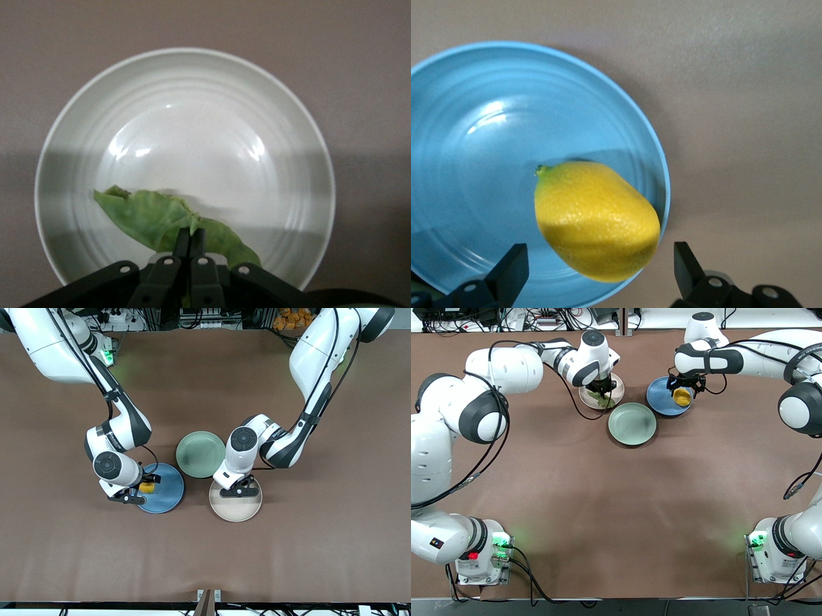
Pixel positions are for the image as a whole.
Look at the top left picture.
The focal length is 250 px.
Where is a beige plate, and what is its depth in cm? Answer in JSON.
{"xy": [308, 161], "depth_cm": 17.2}
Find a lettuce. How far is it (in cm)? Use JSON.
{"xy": [161, 221], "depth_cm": 15.6}
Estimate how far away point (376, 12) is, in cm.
18.4
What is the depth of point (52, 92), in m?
0.186
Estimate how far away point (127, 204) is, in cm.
15.9
